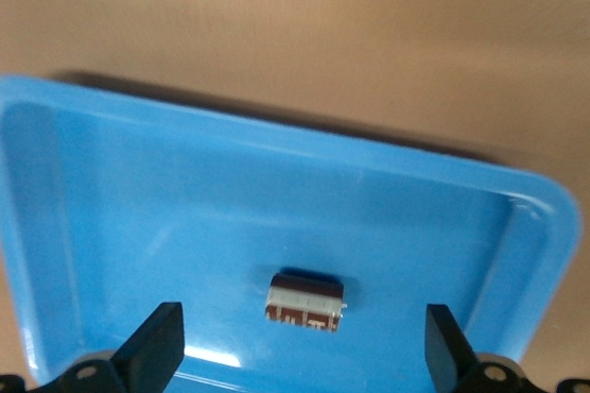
Prompt: Distance, the blue tray near (518, 229) to the capacitor near (302, 302)?
Response: Around 13.6 cm

Prompt: Could a parallel gripper set to 2 cm close around the capacitor? Answer yes or no.
Response: No

